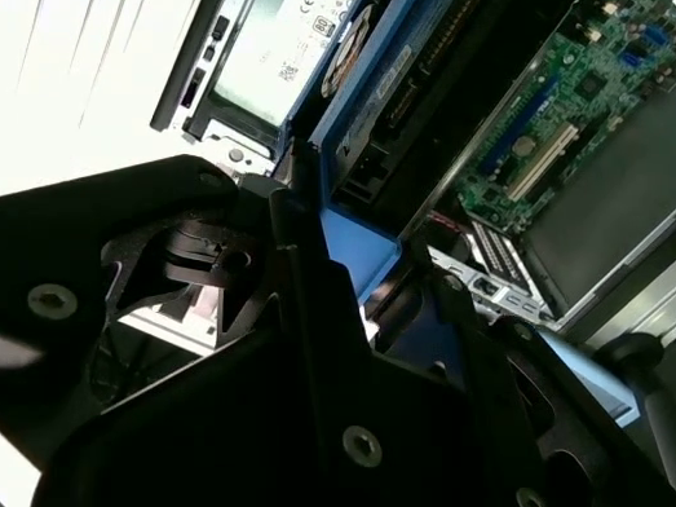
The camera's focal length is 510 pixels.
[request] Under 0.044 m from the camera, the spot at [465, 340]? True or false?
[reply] False
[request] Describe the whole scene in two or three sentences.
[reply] Black gripper parts with visible screws fill much of the lower and left areas of the view. Behind them is an opened computer, with blue plastic brackets, a labelled drive near the top and a green circuit board on the right. A bright white surface shows at the upper left.
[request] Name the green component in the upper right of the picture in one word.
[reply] Motherboard
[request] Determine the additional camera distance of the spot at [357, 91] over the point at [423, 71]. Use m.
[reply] 0.025
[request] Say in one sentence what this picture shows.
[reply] A black robotic gripper is in front of an opened computer with a green circuit board, blue plastic parts and a drive with a label visible inside.
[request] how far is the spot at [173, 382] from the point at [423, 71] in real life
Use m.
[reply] 0.094
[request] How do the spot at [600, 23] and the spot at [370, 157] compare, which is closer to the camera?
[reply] spot at [370, 157]
